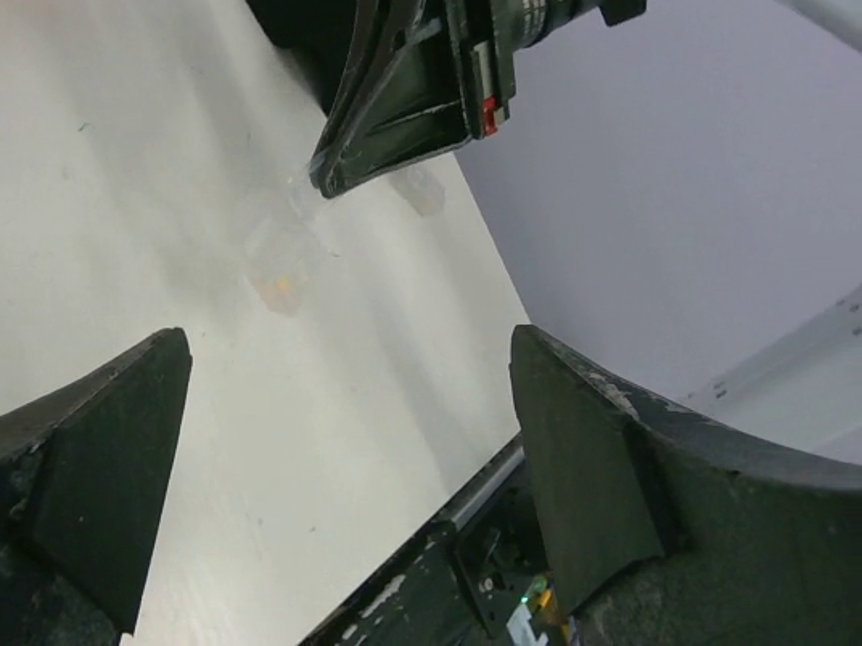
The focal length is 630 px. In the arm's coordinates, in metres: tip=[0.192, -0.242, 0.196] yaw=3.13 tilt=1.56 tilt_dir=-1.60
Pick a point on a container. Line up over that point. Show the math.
Container: at (275, 249)
Going straight down, the gripper lands at: (2, 506)
Gap right in the picture ≈ 0.122 m
Gap up in the picture ≈ 0.202 m
Picture right, in the arm's axes = (cos(yaw), sin(yaw)) = (cos(3.13), sin(3.13)) = (-1.000, 0.012)
Picture up, in the arm's axes = (-sin(yaw), cos(yaw)) = (-0.012, -1.000)
Move = gap right × picture right + gap up × picture up = 0.122 × (-1.000, 0.012) + 0.202 × (-0.012, -1.000) = (-0.124, -0.201) m
Goal = tip + move = (0.192, -0.242) + (-0.124, -0.201) = (0.068, -0.443) m
Distance to move = √((-0.124)² + (-0.201)²) = 0.236 m
Lined up before the move (within 0.02 m)? 0.236 ≥ 0.02, so no
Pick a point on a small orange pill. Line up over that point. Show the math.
Small orange pill: at (285, 288)
Going straight down, the gripper lands at: (2, 506)
Gap right in the picture ≈ 0.134 m
Gap up in the picture ≈ 0.176 m
Picture right, in the arm's axes = (cos(yaw), sin(yaw)) = (cos(3.13), sin(3.13)) = (-1.000, 0.012)
Picture up, in the arm's axes = (-sin(yaw), cos(yaw)) = (-0.012, -1.000)
Move = gap right × picture right + gap up × picture up = 0.134 × (-1.000, 0.012) + 0.176 × (-0.012, -1.000) = (-0.136, -0.174) m
Goal = tip + move = (0.192, -0.242) + (-0.136, -0.174) = (0.056, -0.416) m
Distance to move = √((-0.136)² + (-0.174)²) = 0.221 m
Lined up before the move (within 0.02 m)? 0.221 ≥ 0.02, so no
